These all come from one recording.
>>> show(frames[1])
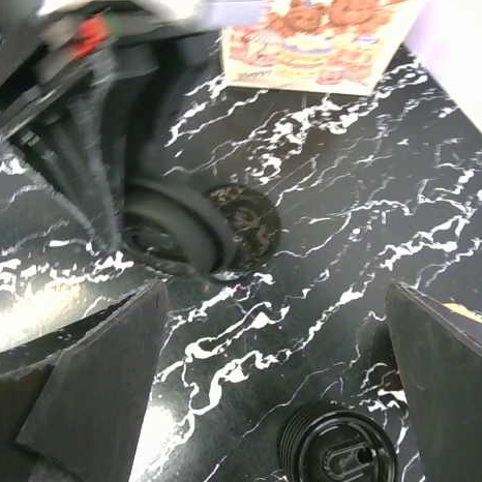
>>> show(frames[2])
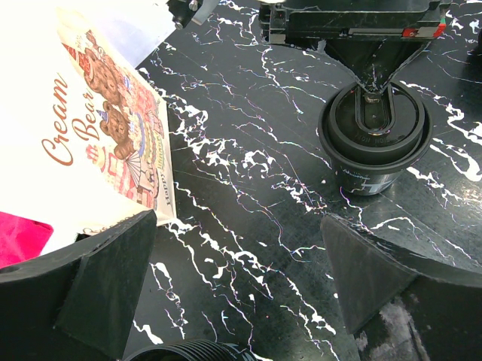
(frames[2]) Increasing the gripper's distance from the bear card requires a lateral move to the right.
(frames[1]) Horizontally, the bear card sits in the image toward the right.
